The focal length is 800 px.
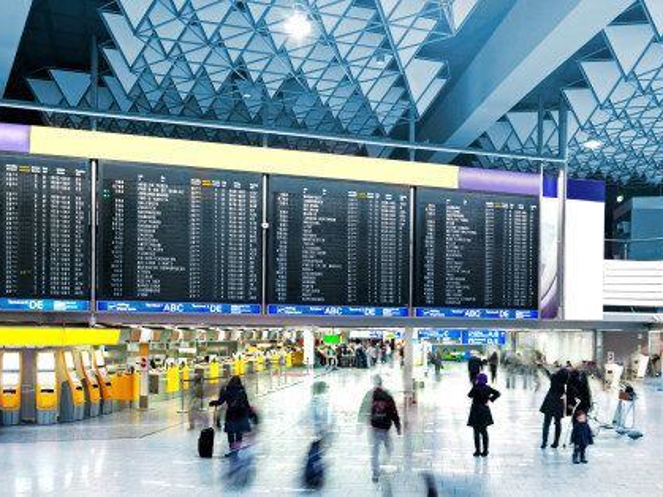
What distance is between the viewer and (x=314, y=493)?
34.9 ft

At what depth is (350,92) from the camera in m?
23.9

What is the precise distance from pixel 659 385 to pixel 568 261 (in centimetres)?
2087

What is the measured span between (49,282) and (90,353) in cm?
820

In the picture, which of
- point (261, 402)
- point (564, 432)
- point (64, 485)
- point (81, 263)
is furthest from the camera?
point (261, 402)

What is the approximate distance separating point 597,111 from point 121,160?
17113 millimetres

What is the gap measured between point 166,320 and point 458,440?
627cm

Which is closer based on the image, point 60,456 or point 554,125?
point 60,456

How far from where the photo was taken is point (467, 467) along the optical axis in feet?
41.6

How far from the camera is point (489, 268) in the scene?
15.3m

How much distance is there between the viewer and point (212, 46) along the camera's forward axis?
2004cm

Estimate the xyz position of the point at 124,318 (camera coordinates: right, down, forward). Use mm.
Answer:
(-3393, 1158, 13515)

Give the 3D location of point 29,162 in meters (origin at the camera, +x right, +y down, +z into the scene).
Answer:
(-4.83, -1.38, 13.29)

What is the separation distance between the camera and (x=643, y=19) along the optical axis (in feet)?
62.7

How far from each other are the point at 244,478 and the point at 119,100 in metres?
18.5

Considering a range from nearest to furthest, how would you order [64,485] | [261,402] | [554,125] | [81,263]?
[64,485] → [81,263] → [261,402] → [554,125]

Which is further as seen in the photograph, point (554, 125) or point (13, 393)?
point (554, 125)

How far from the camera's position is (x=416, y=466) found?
42.2 ft

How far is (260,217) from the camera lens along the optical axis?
14295 mm

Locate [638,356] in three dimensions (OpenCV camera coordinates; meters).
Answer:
(14.63, 5.17, 37.43)

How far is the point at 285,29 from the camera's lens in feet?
57.4

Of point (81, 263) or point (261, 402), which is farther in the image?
point (261, 402)

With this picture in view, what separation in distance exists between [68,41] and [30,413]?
999 centimetres
